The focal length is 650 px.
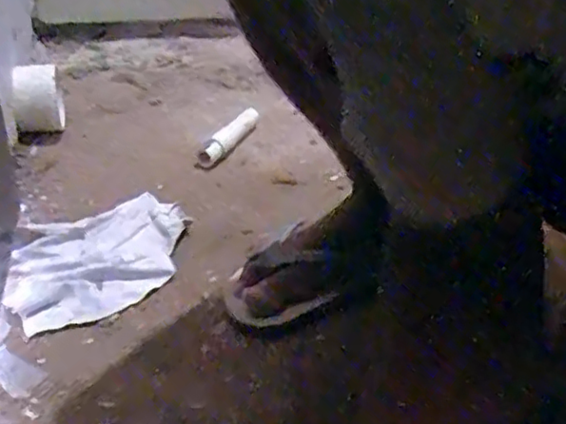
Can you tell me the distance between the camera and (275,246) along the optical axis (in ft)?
2.159

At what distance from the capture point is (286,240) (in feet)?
2.161

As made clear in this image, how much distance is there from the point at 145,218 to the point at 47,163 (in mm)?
200

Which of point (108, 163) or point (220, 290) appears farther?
point (108, 163)

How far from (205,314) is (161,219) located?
155 mm

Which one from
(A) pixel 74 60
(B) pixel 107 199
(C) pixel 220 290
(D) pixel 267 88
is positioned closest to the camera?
(C) pixel 220 290

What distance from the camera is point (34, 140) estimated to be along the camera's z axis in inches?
33.75

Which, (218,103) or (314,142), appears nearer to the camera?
(314,142)

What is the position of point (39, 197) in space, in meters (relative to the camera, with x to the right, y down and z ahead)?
(-0.301, -0.018, 0.792)

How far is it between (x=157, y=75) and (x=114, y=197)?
31.7cm

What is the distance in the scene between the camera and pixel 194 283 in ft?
2.177

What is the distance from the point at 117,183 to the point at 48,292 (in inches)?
9.26

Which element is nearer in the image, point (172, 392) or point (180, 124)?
point (172, 392)

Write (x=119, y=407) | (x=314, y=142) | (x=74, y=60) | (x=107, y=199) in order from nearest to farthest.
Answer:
(x=119, y=407) < (x=107, y=199) < (x=314, y=142) < (x=74, y=60)

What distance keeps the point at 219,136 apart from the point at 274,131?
104 mm

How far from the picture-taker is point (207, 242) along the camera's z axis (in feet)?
2.367

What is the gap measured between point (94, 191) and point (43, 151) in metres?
0.096

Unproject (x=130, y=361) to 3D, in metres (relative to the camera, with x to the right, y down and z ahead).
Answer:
(-0.137, 0.135, 0.582)

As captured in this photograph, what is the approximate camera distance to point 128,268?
26.60 inches

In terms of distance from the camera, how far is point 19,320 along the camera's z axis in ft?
1.997

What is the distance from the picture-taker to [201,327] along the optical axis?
2.010 feet

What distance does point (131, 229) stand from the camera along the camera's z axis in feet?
2.361

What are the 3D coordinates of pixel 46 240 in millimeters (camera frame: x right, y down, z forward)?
(-254, 30, 689)
